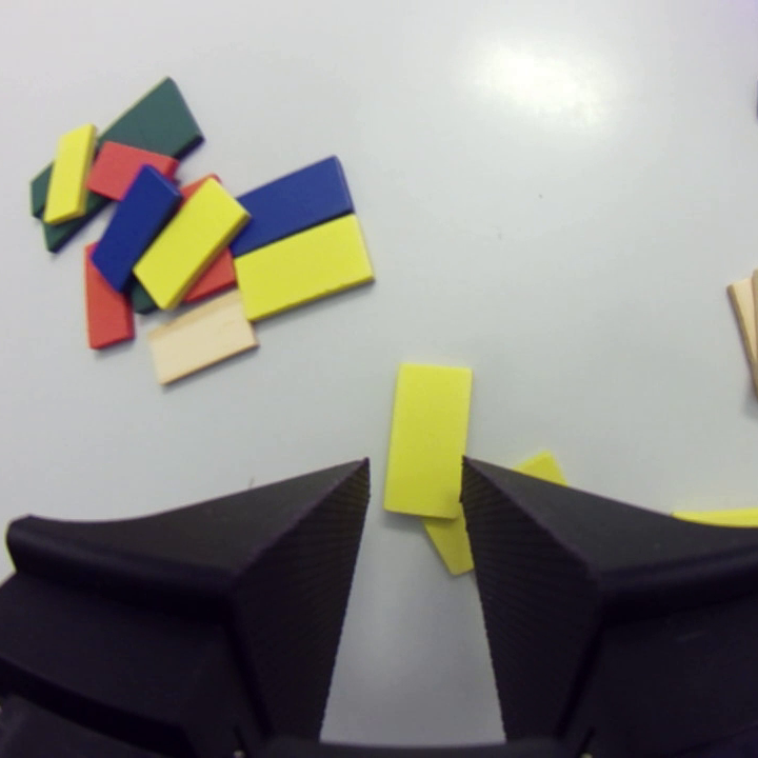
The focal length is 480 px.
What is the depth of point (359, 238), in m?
0.14
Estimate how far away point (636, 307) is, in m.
0.13
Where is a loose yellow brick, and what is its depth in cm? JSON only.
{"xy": [429, 436], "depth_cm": 13.2}
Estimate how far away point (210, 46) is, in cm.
16.1
